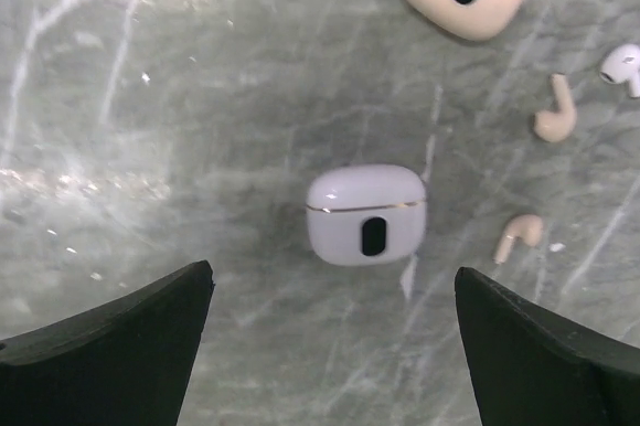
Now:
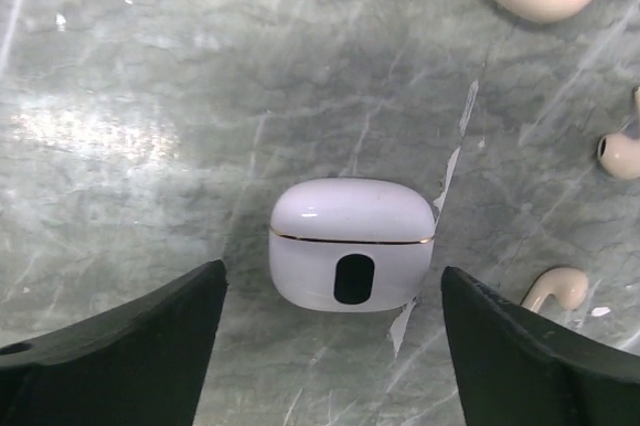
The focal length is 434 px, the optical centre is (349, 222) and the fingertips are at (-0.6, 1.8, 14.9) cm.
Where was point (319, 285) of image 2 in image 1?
[348, 244]
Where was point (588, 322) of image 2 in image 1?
[549, 257]
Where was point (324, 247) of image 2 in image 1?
[350, 215]
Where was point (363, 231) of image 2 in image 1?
[376, 201]
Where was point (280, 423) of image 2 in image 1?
[323, 372]
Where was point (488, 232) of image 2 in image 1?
[464, 195]
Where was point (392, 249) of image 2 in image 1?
[398, 211]
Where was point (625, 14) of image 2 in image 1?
[534, 28]
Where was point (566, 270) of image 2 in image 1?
[526, 217]
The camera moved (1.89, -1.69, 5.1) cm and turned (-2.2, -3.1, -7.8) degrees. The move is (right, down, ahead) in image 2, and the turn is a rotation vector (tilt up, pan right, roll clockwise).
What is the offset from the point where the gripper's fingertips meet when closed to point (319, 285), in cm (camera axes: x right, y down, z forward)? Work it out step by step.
Same point in image 1: (348, 244)
Lens distortion: small
Corrected for the turn = (348, 244) rotated by (2.2, 3.1, 7.8) degrees = (370, 229)
Parallax in y = 229 - 285 = -56 px
Pixels from centre = 229 - 222 = 7 px
Depth = (focal length * move down - pixels from centre * move ahead) / parallax = (434 * (-1.69) - 7 * 5.1) / (-56) = (-733.46 - 35.7) / (-56) = -769.16 / (-56) = 13.7 cm
Right of the camera = (x - centre x) * depth / focal length = (319 - 349) * 13.7 / 434 = -0.9 cm
Down from the camera = (y - centre y) * depth / focal length = (285 - 222) * 13.7 / 434 = 2.0 cm
Offset = (right, down, depth) - fingertips = (-0.9, 2.0, 13.7) - (-0.6, 1.8, 14.9) = (-0.3, 0.2, -1.2) cm
Would the fingertips close on that exact spot? yes
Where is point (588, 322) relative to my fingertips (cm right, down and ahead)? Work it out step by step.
Same point in image 1: (549, 257)
Lens distortion: small
Corrected for the turn = (549, 257) rotated by (2.2, 3.1, 7.8) degrees = (572, 270)
Parallax in y = 270 - 322 = -52 px
Pixels from centre = 270 - 222 = 48 px
Depth = (focal length * move down - pixels from centre * move ahead) / parallax = (434 * (-1.69) - 48 * 5.1) / (-52) = (-733.46 - 244.8) / (-52) = -978.26 / (-52) = 18.8 cm
Right of the camera: about 10.5 cm
Down from the camera: about 4.4 cm
Offset = (right, down, depth) - fingertips = (10.5, 4.4, 18.8) - (-0.6, 1.8, 14.9) = (11.1, 2.6, 3.9) cm
Would the fingertips close on that exact spot? no
